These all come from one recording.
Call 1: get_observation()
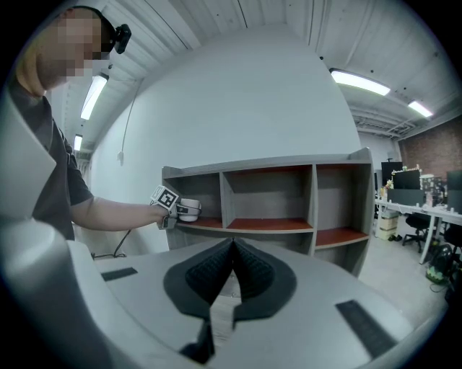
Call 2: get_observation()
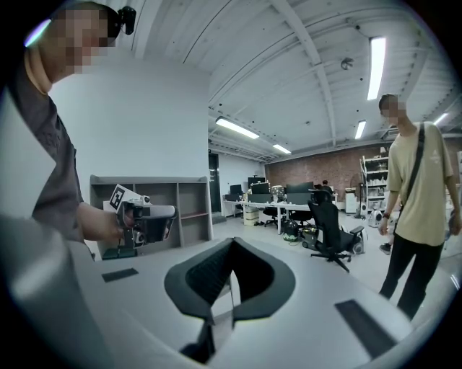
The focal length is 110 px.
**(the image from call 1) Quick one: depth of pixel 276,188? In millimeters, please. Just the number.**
441

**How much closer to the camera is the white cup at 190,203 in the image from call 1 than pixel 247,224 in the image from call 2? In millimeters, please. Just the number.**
2926

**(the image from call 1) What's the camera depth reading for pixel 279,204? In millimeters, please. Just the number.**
437

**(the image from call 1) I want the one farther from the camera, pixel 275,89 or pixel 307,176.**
pixel 275,89

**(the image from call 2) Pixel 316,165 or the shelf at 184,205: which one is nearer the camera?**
shelf at 184,205

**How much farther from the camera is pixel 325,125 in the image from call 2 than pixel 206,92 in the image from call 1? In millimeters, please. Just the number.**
1778

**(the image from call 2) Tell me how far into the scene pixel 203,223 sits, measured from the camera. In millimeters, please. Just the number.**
1015

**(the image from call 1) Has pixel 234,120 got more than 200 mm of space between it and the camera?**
Yes.

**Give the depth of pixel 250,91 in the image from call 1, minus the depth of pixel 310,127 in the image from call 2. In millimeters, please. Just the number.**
-2146

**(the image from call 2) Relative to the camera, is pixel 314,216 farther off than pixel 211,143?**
No.

